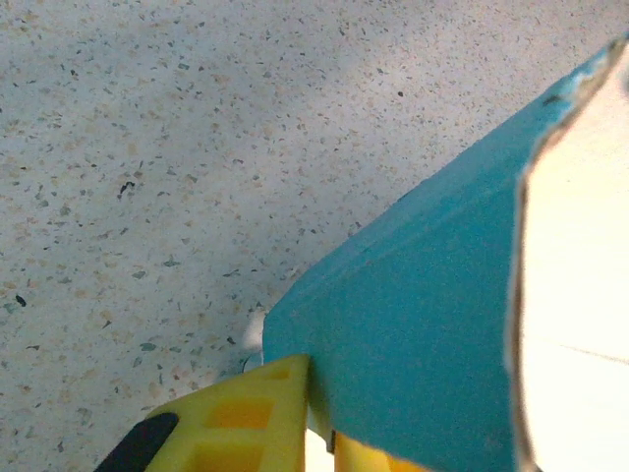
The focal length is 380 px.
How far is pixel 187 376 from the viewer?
13.7cm

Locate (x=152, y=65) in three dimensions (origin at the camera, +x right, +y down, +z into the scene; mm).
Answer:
(-72, -76, 169)

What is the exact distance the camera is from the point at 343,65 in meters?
0.214

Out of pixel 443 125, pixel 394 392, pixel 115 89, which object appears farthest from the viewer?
pixel 443 125

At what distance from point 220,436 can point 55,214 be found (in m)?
0.118

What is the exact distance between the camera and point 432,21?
26.0 centimetres

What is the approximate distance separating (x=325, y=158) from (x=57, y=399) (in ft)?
0.471

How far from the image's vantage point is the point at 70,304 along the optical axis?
130 mm

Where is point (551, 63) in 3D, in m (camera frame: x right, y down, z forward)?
(0.191, -0.138, 0.304)

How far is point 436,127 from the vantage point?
0.228 meters

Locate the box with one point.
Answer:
(423,344)

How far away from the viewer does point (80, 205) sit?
0.462 ft

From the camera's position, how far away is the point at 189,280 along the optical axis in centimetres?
14.8

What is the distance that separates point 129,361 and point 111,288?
0.026m

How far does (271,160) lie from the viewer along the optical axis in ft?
0.584

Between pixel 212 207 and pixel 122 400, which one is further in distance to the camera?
pixel 212 207

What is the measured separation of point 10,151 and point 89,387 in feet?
0.293

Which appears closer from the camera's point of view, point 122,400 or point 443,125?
point 122,400
